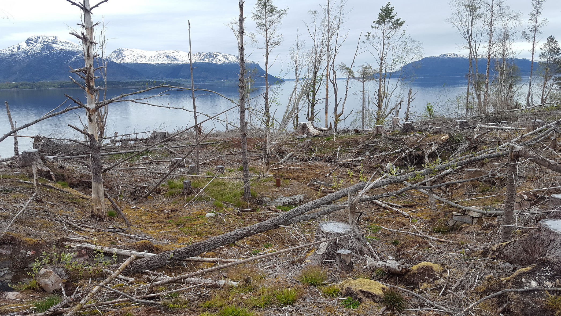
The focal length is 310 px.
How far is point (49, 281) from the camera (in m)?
3.40
